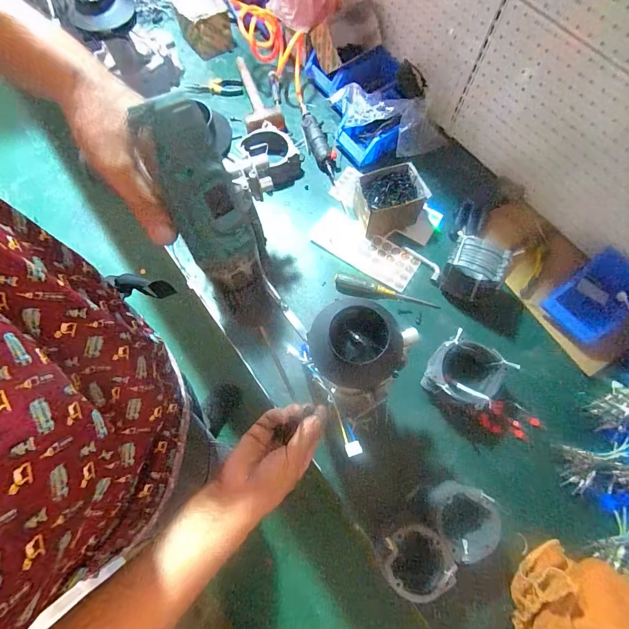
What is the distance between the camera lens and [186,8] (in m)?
1.020

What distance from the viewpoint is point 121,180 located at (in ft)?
0.876

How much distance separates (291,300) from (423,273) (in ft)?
0.992

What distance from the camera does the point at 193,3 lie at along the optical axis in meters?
1.011

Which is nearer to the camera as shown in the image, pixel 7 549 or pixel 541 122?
pixel 7 549

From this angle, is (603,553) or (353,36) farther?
(353,36)

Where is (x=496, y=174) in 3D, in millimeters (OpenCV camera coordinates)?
(445, -340, 844)

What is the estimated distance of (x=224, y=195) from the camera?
244 mm

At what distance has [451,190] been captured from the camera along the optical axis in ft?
2.832

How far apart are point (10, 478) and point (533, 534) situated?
29.41 inches

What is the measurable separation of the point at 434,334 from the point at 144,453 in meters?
0.569

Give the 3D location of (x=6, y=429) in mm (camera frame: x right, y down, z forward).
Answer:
(-164, 61, 188)

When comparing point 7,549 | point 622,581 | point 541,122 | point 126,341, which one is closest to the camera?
point 7,549

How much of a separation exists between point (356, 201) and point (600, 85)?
0.470 metres

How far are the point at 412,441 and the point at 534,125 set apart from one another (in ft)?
2.326

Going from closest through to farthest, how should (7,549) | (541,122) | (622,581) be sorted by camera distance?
(7,549)
(622,581)
(541,122)

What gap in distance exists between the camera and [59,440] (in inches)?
8.51

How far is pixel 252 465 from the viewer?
1.307ft

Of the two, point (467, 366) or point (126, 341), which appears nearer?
point (126, 341)

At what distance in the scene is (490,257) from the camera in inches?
26.24

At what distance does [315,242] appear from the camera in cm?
81.4

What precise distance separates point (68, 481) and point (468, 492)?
1.855 feet

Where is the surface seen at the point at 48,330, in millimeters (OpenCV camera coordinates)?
(-191, 12, 254)
